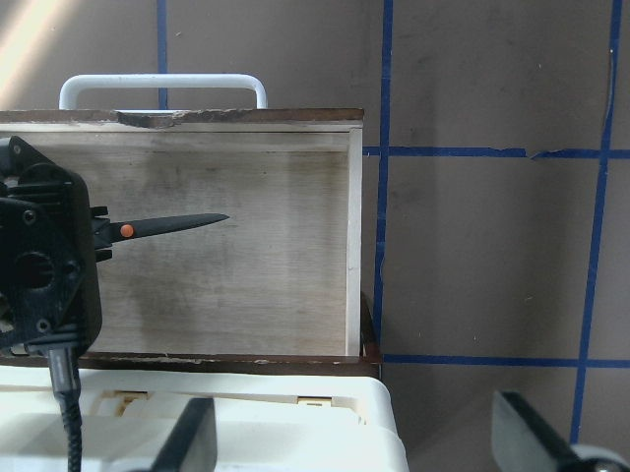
**How much do the fingers need to go left or right to get in line with the handle @ [75, 84]? Roughly is fine. Spell it out.**
twenty centimetres to the left

**Would the hand remain short of the handle @ [75, 84] following a 9 centimetres forward move along its axis? (yes/no)**
yes

**What vertical jog, in the end effector's frame, puts the fingertips in line with the handle @ [75, 84]? Roughly is fine. Spell it out.**
sixteen centimetres up

